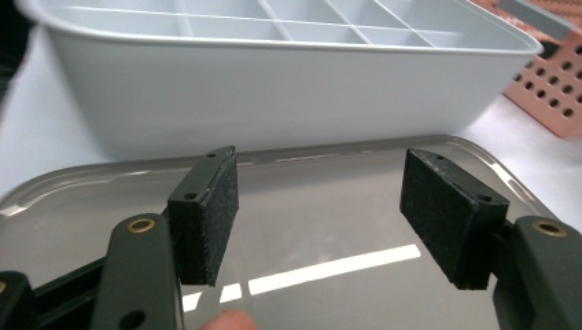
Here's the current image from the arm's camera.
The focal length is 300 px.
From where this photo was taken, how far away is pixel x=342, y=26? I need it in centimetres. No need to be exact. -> 22 centimetres
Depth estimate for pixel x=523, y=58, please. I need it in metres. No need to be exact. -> 0.20 metres
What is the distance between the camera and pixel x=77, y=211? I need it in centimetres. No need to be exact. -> 14 centimetres
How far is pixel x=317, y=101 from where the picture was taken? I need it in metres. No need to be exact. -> 0.17 metres
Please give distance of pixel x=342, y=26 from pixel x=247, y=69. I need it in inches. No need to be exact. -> 5 inches
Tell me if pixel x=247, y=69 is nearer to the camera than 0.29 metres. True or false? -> True
